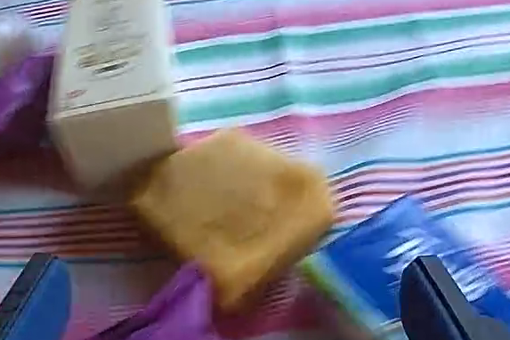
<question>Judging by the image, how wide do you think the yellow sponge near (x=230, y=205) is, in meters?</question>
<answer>0.055 m</answer>
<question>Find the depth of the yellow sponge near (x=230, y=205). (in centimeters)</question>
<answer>19.8 cm</answer>
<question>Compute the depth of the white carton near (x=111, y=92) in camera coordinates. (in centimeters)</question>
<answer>22.3 cm</answer>
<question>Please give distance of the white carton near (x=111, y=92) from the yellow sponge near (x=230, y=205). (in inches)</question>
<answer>2.7 in</answer>
